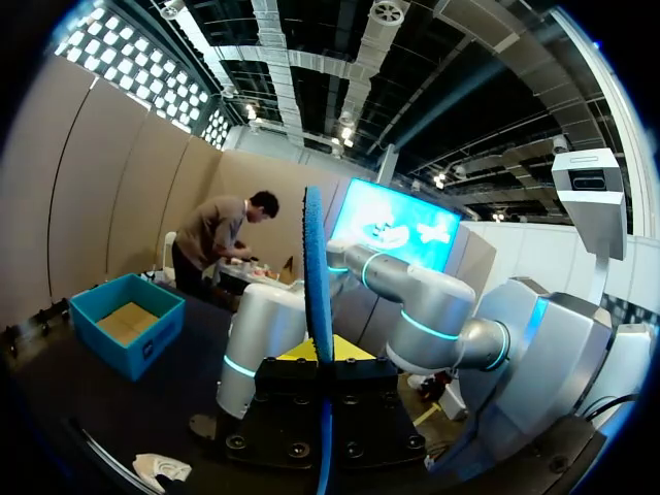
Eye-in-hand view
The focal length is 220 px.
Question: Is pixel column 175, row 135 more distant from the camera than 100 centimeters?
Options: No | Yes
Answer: Yes

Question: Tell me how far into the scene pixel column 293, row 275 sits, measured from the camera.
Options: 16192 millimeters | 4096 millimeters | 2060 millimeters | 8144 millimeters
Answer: 2060 millimeters

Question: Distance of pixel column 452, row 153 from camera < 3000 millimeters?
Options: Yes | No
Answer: No

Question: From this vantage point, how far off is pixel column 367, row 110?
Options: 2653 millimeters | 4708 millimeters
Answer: 4708 millimeters

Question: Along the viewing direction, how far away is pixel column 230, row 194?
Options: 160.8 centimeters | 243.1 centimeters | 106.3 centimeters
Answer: 243.1 centimeters

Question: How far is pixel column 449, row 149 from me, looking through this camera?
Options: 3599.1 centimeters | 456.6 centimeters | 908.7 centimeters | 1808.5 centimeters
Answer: 456.6 centimeters

